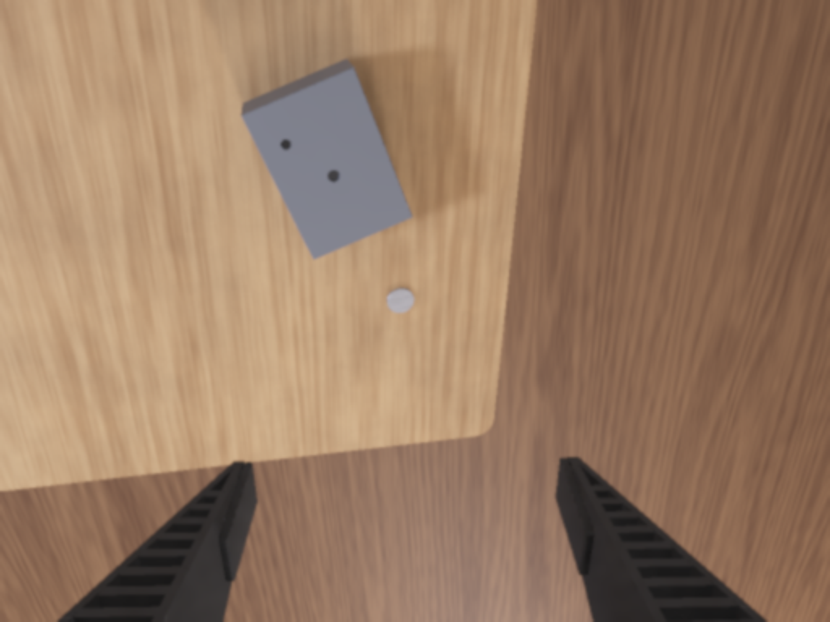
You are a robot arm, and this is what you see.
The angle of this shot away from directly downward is 31°.
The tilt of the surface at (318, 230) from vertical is 90°.
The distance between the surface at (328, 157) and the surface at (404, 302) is 0.13 m.
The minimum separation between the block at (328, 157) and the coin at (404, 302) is 0.06 m.
